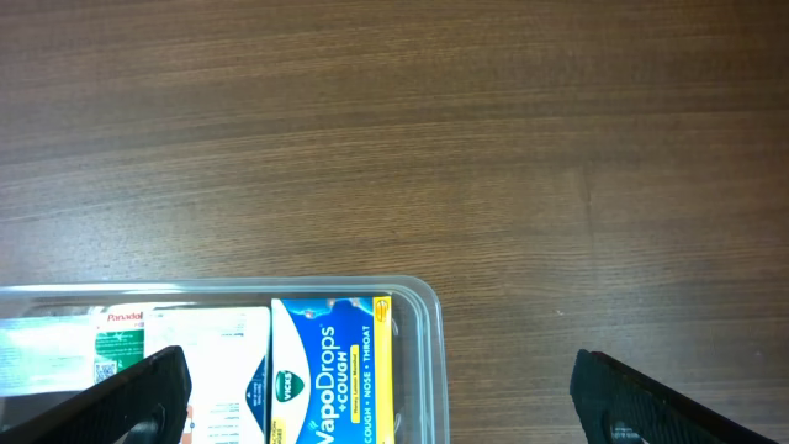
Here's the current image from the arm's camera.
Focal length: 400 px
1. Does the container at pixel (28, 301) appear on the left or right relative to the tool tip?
I'd say left.
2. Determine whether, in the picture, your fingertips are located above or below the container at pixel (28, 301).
The fingertips appear below the container at pixel (28, 301) in the picture.
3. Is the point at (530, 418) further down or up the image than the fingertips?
In the image, the point at (530, 418) appears further down.
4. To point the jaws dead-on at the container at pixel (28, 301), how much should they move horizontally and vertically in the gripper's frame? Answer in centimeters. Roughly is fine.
Shift 27 centimeters to the left and 11 centimeters down.
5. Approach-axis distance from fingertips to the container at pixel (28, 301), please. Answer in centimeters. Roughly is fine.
Estimated 17 centimeters.
